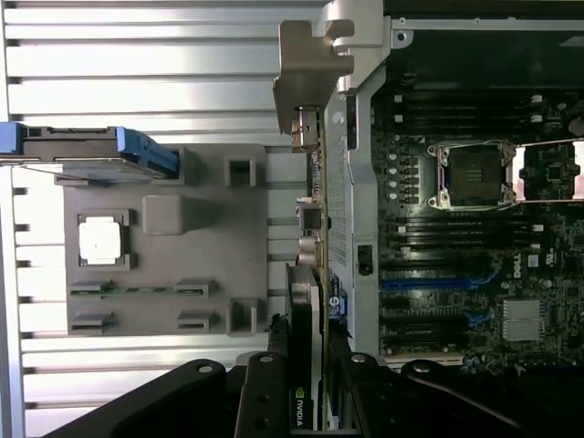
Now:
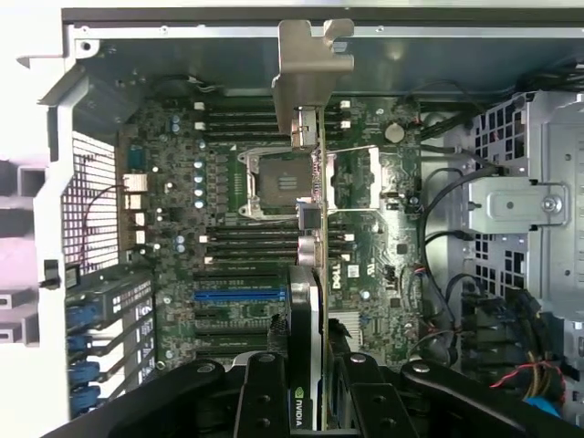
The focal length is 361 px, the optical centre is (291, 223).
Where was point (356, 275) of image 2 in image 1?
[535, 264]
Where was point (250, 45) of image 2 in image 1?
[534, 38]
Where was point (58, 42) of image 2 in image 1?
[378, 32]
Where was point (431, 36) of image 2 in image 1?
out of view
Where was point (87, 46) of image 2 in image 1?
[400, 37]
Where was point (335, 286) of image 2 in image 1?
[516, 275]
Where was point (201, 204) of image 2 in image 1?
[395, 196]
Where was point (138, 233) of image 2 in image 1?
hidden
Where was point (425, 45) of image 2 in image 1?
out of view
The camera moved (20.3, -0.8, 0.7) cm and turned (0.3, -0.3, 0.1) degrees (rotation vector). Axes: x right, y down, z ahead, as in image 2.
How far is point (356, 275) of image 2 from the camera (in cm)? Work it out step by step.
Same point in image 1: (535, 264)
Lens distortion: small
With the camera's turn undone = (535, 264) rotated by (-0.3, 0.3, -0.1) degrees = (538, 266)
Shift in x = 538 - 356 = 182 px
Pixels from centre = 538 - 291 = 247 px
Depth = (focal length * move right - pixels from centre * move ahead) / shift = (361 * 20.3 - 247 * 0.7) / 182 = (7328.3 - 172.9) / 182 = 7155.4 / 182 = 39.3 cm
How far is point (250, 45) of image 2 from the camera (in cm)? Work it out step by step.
Same point in image 1: (534, 38)
Lens distortion: small
With the camera's turn undone = (534, 38) rotated by (-0.3, 0.3, -0.1) degrees = (536, 39)
Shift in x = 536 - 250 = 286 px
Pixels from centre = 536 - 291 = 245 px
Depth = (focal length * move right - pixels from centre * move ahead) / shift = (361 * 20.3 - 245 * 0.7) / 286 = (7328.3 - 171.5) / 286 = 7156.8 / 286 = 25.0 cm
